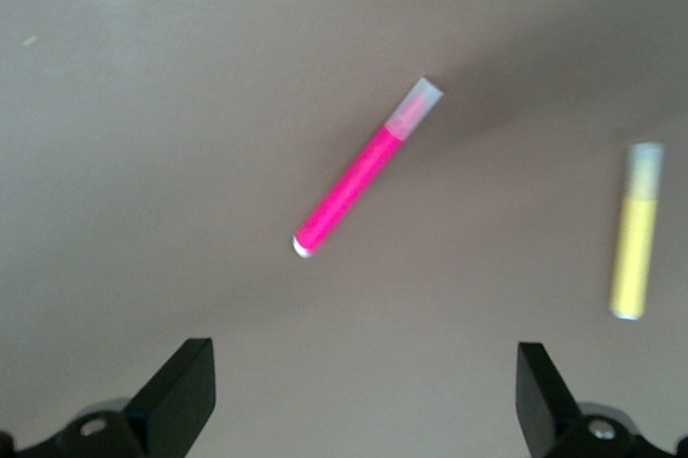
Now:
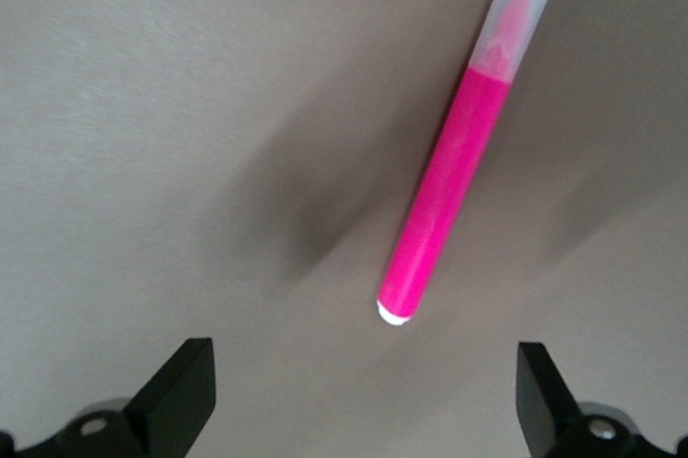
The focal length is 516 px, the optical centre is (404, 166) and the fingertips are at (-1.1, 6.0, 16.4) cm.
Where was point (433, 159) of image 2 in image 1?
[351, 167]
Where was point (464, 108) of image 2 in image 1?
[376, 145]
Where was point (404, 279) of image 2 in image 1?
[315, 228]
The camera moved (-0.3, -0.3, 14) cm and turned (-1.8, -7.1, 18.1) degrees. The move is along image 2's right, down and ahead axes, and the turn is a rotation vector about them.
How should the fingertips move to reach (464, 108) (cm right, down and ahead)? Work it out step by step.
In image 1: (376, 145)
Lens distortion: small
With the camera's turn undone = (376, 145) rotated by (1.8, 7.1, -18.1) degrees = (431, 129)
Shift in x = 431 - 464 = -33 px
Pixels from centre = 431 - 404 = 27 px
Depth = (focal length · move right - pixels from centre · move ahead) / shift = (516 · (-0.3) - 27 · 14) / (-33) = (-154.8 - 378) / (-33) = -532.8 / (-33) = 16.1 cm
Right of the camera = (x - centre x) · depth / focal length = (464 - 404) · 16.1 / 516 = 1.9 cm
Down from the camera = (y - centre y) · depth / focal length = (108 - 166) · 16.1 / 516 = -1.8 cm
Offset = (right, down, depth) - fingertips = (1.9, -1.8, 16.1) - (-1.1, 6.0, 16.4) = (3.0, -7.8, -0.3) cm
Between the fingers? no
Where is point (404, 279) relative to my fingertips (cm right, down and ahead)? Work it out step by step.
In image 1: (315, 228)
Lens distortion: small
With the camera's turn undone = (315, 228) rotated by (1.8, 7.1, -18.1) degrees = (400, 226)
Shift in y = 226 - 279 = -53 px
Pixels from centre = 226 - 166 = 60 px
Depth = (focal length · move down - pixels from centre · move ahead) / shift = (516 · (-0.3) - 60 · 14) / (-53) = (-154.8 - 840) / (-53) = -994.8 / (-53) = 18.8 cm
Right of the camera = (x - centre x) · depth / focal length = (404 - 404) · 18.8 / 516 = 0.0 cm
Down from the camera = (y - centre y) · depth / focal length = (279 - 166) · 18.8 / 516 = 4.1 cm
Offset = (right, down, depth) - fingertips = (0.0, 4.1, 18.8) - (-1.1, 6.0, 16.4) = (1.1, -1.9, 2.4) cm
Between the fingers? no
